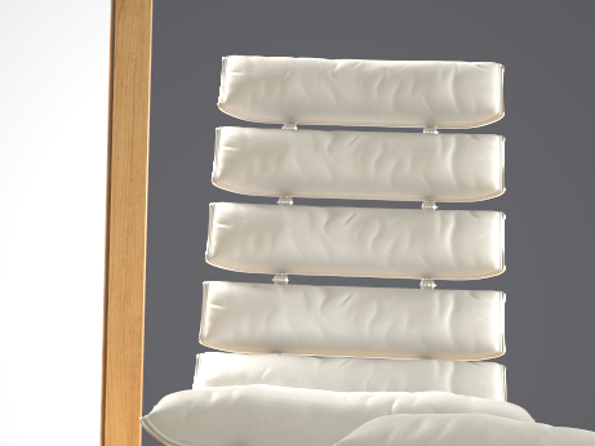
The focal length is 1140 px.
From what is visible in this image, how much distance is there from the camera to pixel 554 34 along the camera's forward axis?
2.72 m

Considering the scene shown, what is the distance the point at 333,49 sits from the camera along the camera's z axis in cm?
266

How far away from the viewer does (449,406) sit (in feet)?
5.19

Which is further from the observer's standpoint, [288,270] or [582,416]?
[582,416]

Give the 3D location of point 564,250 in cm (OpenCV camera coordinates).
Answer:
(64, 7, 273)

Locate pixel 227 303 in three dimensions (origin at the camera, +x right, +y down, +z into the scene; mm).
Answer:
(-128, 150, 2116)

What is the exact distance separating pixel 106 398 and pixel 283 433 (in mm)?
1099

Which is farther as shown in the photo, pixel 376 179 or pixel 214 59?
pixel 214 59

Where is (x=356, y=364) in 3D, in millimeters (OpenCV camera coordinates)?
(107, 254, 2044)

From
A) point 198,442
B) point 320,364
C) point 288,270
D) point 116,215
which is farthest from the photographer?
point 116,215

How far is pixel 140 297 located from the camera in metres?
2.60

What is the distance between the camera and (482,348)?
208 centimetres

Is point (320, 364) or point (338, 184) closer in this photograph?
point (320, 364)

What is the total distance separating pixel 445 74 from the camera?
2.25m

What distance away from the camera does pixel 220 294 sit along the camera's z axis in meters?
2.13

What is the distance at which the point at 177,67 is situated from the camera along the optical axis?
262 centimetres

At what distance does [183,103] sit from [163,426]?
1.18m

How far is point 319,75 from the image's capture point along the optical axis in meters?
2.27

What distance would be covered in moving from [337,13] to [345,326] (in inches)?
34.8

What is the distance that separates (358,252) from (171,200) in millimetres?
635

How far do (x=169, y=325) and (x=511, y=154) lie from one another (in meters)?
0.90

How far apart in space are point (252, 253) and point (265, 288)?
0.08 meters

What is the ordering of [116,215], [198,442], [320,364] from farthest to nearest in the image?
[116,215], [320,364], [198,442]
